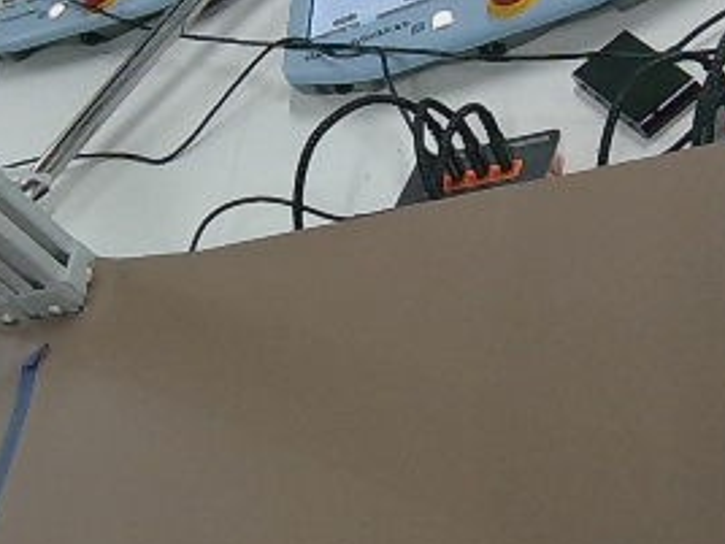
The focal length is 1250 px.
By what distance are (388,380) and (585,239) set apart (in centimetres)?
10.7

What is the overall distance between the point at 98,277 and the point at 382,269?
17.5cm

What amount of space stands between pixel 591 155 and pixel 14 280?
0.32 m

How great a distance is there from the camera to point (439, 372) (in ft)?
1.78

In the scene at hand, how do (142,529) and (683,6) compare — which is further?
(683,6)

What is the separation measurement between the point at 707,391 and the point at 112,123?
1.981 feet

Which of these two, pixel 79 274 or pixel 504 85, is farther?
pixel 504 85

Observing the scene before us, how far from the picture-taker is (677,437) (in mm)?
472

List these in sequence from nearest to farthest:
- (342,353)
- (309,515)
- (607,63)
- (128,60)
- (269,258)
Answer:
(309,515), (342,353), (269,258), (607,63), (128,60)

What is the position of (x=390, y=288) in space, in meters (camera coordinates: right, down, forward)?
(0.013, 0.007, 0.584)

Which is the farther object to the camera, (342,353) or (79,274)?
(79,274)

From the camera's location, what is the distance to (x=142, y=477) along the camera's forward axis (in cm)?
59.4

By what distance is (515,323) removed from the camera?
53.9cm

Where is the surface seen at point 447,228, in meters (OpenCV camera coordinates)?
(0.040, -0.020, 0.587)

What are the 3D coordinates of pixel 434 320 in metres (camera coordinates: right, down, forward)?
(0.032, 0.022, 0.562)

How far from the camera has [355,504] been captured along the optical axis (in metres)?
0.53

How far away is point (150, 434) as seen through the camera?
1.989 ft

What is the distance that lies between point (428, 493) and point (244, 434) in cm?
10.5

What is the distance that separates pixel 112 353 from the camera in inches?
25.61

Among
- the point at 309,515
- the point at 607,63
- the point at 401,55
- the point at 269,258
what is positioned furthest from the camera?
the point at 401,55

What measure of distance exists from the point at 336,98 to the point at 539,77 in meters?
0.15

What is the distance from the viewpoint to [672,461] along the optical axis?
0.47 meters

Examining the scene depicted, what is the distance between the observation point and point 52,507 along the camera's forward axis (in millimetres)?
611
